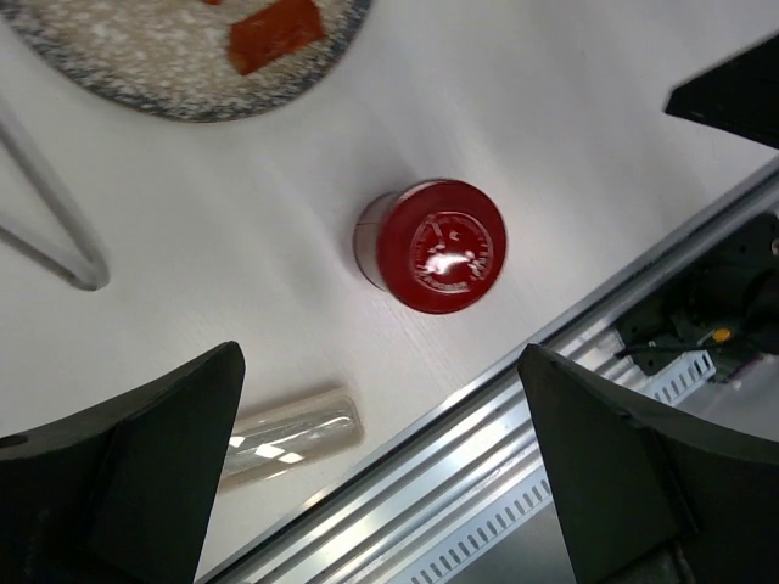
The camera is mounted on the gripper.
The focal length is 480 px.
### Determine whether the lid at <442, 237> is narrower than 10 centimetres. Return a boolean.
true

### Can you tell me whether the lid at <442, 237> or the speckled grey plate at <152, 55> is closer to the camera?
the lid

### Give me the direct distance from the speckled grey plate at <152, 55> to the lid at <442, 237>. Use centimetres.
24.7 centimetres

